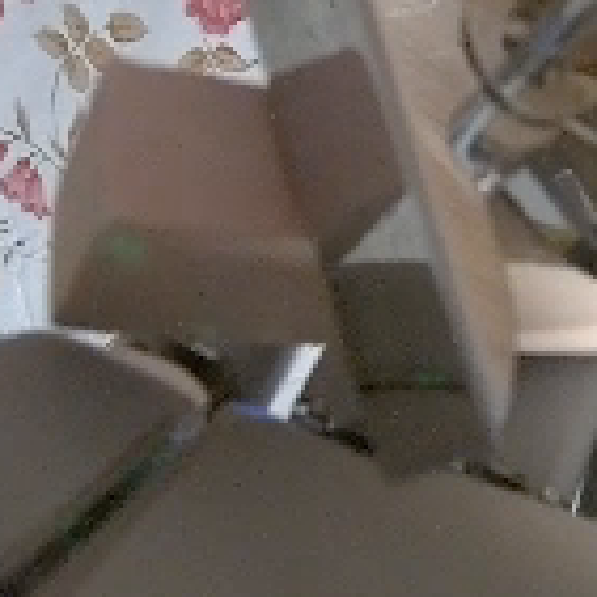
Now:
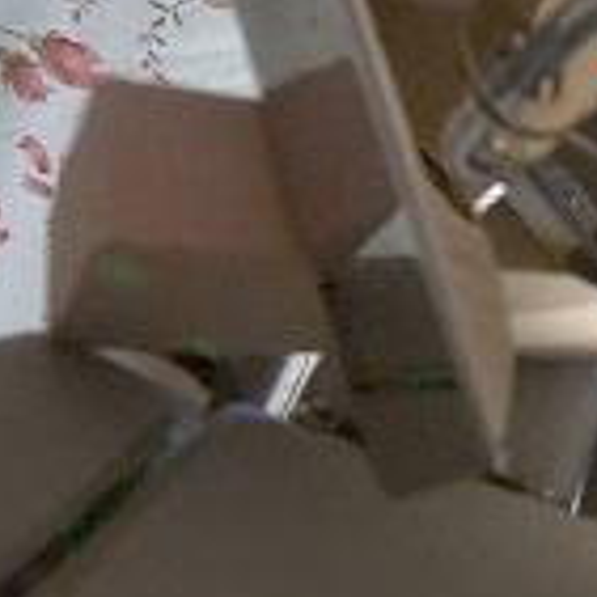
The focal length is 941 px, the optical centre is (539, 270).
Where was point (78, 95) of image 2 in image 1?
hidden
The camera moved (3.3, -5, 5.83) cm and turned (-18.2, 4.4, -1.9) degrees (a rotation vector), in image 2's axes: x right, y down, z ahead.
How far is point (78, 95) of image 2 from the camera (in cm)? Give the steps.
Match in image 1: hidden, so can't triangulate
Depth by eye ≈ 57.6 cm
